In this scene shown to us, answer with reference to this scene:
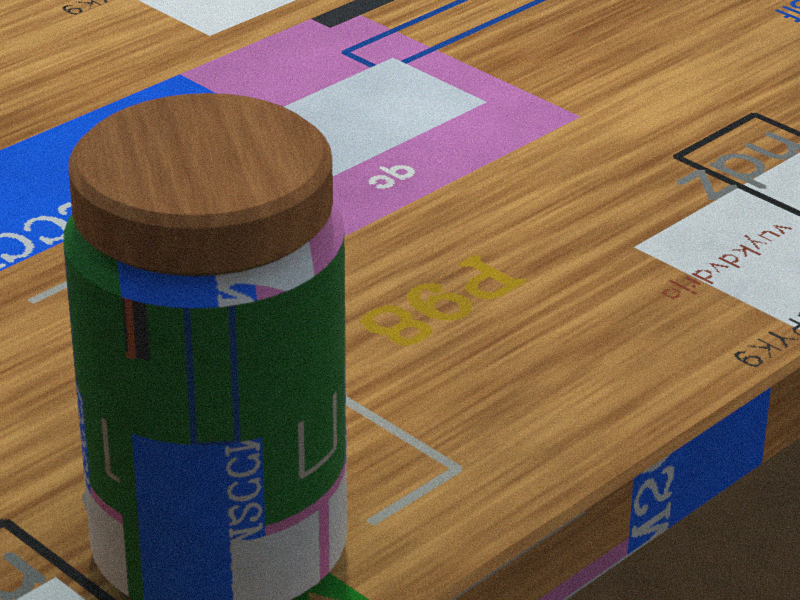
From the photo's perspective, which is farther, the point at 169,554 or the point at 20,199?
the point at 20,199

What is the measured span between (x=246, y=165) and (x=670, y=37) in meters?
0.328

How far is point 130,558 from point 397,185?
20.9 cm

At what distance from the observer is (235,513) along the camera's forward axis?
1.636 ft

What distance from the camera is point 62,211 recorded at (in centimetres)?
67.5

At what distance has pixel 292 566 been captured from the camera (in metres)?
0.515

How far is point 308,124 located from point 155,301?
0.180 ft

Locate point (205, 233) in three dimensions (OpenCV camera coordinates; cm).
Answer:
(-4.0, -1.4, 46.1)

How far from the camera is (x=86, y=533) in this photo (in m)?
0.548

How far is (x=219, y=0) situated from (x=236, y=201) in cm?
34.3

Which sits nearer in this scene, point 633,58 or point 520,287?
point 520,287

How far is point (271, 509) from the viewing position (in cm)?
50.2

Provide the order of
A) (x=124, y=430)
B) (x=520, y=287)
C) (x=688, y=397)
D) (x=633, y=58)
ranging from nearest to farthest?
(x=124, y=430) < (x=688, y=397) < (x=520, y=287) < (x=633, y=58)

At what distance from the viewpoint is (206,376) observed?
0.477 m

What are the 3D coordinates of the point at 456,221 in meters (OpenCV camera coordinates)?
(0.017, -0.023, 0.671)

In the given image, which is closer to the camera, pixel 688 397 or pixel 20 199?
pixel 688 397

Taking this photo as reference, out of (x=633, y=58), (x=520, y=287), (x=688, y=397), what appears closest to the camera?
(x=688, y=397)

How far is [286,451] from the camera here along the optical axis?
0.496 m

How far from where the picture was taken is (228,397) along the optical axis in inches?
18.94

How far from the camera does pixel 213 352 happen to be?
18.67 inches

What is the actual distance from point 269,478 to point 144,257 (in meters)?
0.062

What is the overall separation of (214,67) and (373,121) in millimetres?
65

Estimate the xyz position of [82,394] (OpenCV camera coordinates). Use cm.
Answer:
(-7.1, 2.1, 50.1)
